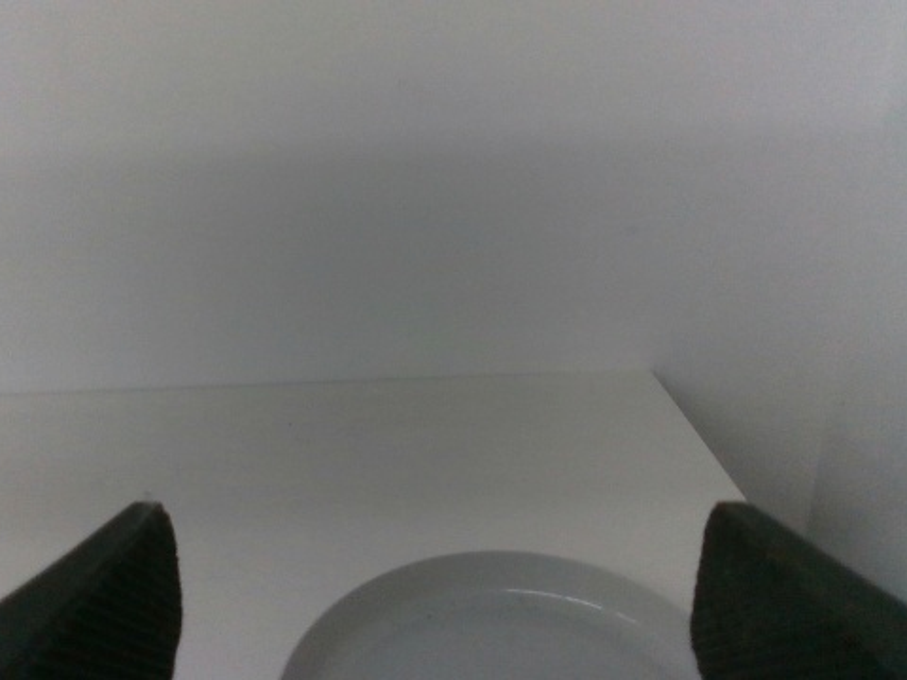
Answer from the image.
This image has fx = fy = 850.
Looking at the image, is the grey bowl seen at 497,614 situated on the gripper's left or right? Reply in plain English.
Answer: I'd say right.
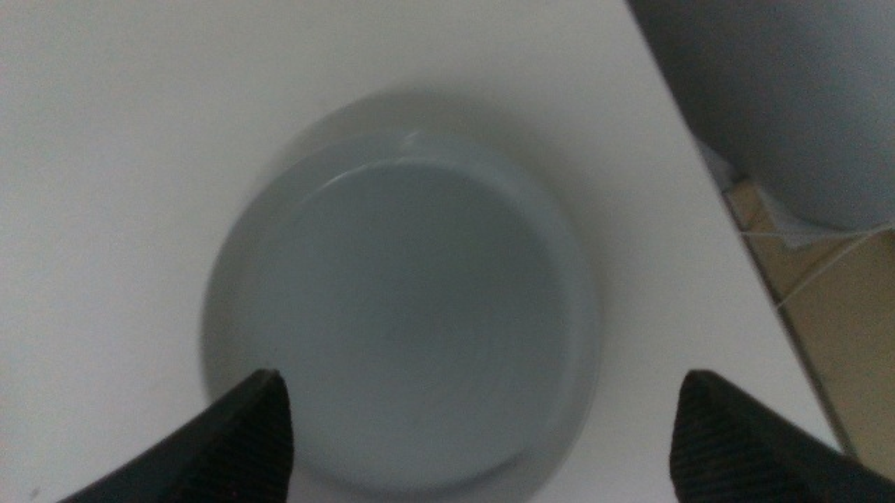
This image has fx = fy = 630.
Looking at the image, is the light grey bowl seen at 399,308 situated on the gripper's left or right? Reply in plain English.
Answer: I'd say left.
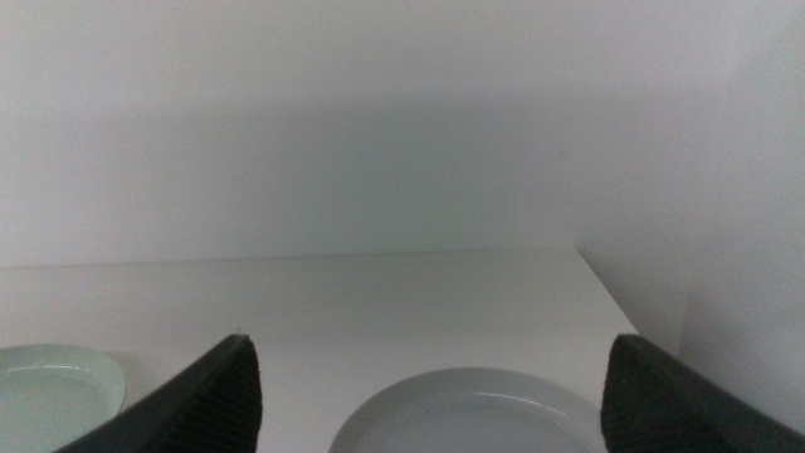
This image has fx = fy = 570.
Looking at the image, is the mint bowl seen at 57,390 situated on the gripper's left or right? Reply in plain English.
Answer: I'd say left.
